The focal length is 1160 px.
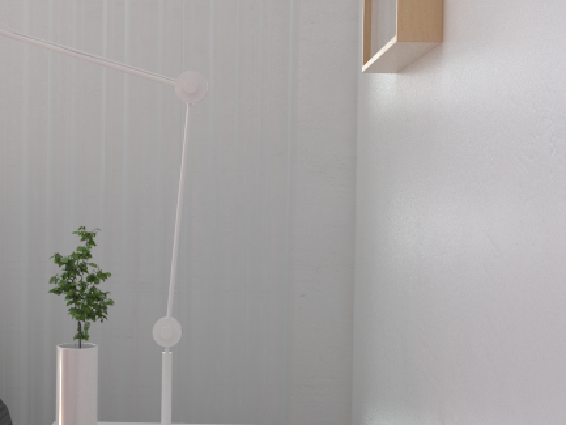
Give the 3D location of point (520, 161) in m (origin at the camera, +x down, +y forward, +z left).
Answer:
(-0.04, 0.88, -0.18)

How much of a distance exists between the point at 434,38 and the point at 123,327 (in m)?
1.24

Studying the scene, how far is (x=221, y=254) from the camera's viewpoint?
90.8 inches

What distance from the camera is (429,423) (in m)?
1.32

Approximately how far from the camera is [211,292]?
2.33m

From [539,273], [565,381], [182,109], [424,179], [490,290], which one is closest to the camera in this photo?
[565,381]

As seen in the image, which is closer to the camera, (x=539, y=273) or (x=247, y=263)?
(x=539, y=273)

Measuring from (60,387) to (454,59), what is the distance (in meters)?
0.61

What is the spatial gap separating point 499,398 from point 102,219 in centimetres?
148

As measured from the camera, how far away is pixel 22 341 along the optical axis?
2317 mm

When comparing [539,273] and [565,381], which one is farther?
[539,273]

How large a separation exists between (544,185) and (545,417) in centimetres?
16

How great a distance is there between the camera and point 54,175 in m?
2.31

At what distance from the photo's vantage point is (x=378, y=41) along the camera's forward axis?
1524 millimetres

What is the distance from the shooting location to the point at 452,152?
1.19 metres

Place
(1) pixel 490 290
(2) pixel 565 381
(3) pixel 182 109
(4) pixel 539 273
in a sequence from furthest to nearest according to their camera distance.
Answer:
(3) pixel 182 109 > (1) pixel 490 290 > (4) pixel 539 273 > (2) pixel 565 381

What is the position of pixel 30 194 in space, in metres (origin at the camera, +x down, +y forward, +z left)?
(-0.04, 2.32, 0.51)

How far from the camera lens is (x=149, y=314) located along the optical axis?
2306mm

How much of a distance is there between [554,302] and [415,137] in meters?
0.72

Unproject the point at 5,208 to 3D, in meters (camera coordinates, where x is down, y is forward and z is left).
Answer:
(-0.01, 2.29, 0.55)

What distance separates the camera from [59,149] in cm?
229

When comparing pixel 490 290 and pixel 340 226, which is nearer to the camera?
pixel 490 290

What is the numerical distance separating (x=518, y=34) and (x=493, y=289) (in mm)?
217
